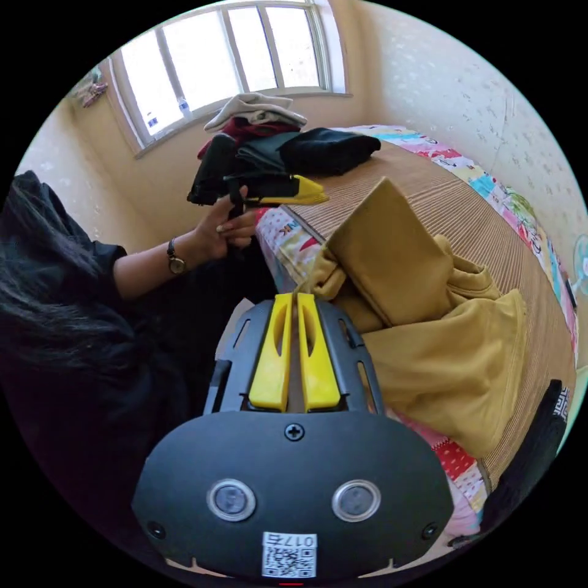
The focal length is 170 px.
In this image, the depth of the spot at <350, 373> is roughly 68 millimetres.
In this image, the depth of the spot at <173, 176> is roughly 934 millimetres.
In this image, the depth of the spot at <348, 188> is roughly 387 millimetres.
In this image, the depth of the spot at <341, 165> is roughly 418 millimetres.
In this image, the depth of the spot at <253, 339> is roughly 83 millimetres.
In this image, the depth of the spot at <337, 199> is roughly 365 millimetres.
